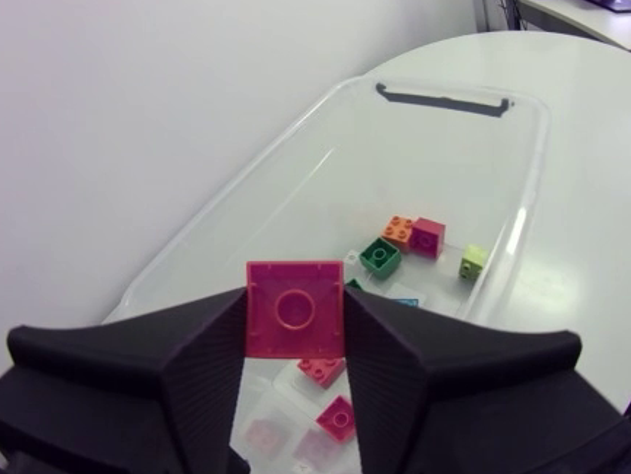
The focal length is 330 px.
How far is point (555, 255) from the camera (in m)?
0.26
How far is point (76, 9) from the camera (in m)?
0.30
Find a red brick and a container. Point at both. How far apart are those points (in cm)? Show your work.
Red brick: at (296, 308), depth ~ 10.0 cm
Container: at (277, 196), depth ~ 25.8 cm
Difference in the image plane ~ 4.3 cm
Depth difference = 25.8 - 10.0 = 15.8 cm
Total distance = sqrt(difference in the image plane**2 + depth difference**2) = sqrt(4.3**2 + 15.8**2) = 16.4 cm
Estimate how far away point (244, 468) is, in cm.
9.4
